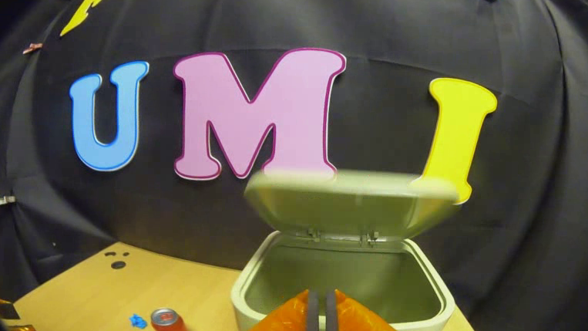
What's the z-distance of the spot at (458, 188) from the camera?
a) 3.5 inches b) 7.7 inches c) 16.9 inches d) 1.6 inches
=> c
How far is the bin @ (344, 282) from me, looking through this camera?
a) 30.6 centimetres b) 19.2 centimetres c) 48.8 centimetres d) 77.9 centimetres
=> a
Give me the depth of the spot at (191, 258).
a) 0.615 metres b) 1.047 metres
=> a
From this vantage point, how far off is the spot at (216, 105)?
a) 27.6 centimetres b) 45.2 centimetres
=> b
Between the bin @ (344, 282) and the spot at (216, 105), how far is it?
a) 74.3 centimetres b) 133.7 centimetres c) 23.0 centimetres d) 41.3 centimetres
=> d
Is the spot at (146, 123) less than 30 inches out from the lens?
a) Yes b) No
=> a
